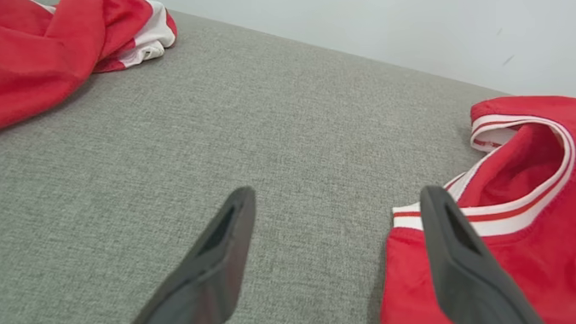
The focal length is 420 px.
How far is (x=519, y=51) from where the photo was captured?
0.577 metres

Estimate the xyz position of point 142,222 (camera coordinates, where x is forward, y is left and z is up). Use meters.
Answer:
(0.193, 0.066, -0.028)

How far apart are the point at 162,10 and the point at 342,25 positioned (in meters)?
0.309

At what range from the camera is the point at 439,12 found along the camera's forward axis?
0.564 meters

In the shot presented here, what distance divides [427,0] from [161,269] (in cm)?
52.6

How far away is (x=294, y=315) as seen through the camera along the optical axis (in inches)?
6.63

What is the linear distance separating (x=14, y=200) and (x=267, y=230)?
0.376 ft

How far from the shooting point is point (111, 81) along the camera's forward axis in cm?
28.2

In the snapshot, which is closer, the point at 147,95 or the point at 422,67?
the point at 147,95

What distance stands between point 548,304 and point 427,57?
0.492 meters

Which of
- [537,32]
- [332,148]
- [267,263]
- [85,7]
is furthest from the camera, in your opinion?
[537,32]

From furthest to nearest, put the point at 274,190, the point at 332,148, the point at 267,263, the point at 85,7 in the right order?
the point at 85,7, the point at 332,148, the point at 274,190, the point at 267,263

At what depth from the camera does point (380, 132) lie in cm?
28.3

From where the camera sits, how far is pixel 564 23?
1.799ft

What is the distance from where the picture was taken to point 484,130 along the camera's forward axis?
0.271m

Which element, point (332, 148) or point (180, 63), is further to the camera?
point (180, 63)

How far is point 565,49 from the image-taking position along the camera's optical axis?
567 millimetres

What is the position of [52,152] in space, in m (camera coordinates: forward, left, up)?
(0.220, 0.119, 0.005)

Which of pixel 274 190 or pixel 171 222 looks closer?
pixel 171 222

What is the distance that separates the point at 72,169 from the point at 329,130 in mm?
150

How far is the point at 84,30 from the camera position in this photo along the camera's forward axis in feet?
0.912

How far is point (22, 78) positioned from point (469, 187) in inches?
9.77

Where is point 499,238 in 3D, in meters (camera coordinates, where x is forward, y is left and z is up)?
(0.194, -0.106, -0.038)
